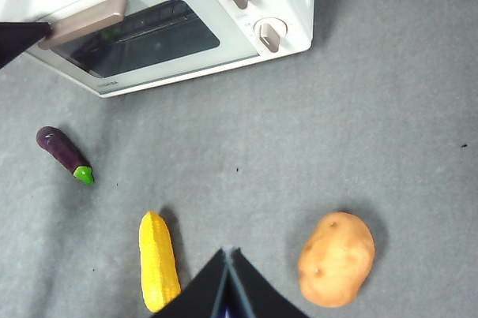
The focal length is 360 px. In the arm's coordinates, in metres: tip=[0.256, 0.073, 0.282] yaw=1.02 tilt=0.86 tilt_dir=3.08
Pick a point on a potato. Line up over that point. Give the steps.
Potato: pixel (336, 258)
Spot straight below the gripper: (351, 298)
Error right in the picture ≈ -0.005 m
Error up in the picture ≈ 0.033 m
Picture right, in the arm's axes = (cos(yaw), sin(yaw)) = (cos(1.02), sin(1.02)) = (0.523, 0.852)
Picture up, in the arm's axes = (-sin(yaw), cos(yaw)) = (-0.852, 0.523)
Move = error right × picture right + error up × picture up = -0.005 × (0.523, 0.852) + 0.033 × (-0.852, 0.523) = (-0.031, 0.013) m
Goal = tip + move = (0.256, 0.073) + (-0.031, 0.013) = (0.225, 0.086) m
Length of the move = √((-0.031)² + 0.013²) = 0.034 m
Lined up before the move (within 0.02 m)? 0.034 ≥ 0.02, so no
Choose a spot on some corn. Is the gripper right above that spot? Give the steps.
Corn: pixel (160, 287)
Spot straight below the gripper: (351, 298)
Error right in the picture ≈ -0.221 m
Error up in the picture ≈ 0.016 m
Picture right, in the arm's axes = (cos(yaw), sin(yaw)) = (cos(1.02), sin(1.02)) = (0.523, 0.852)
Picture up, in the arm's axes = (-sin(yaw), cos(yaw)) = (-0.852, 0.523)
Move = error right × picture right + error up × picture up = -0.221 × (0.523, 0.852) + 0.016 × (-0.852, 0.523) = (-0.129, -0.180) m
Goal = tip + move = (0.256, 0.073) + (-0.129, -0.180) = (0.127, -0.107) m
Length of the move = √((-0.129)² + (-0.180)²) = 0.221 m
Lined up (within 0.02 m)? 0.221 ≥ 0.02, so no
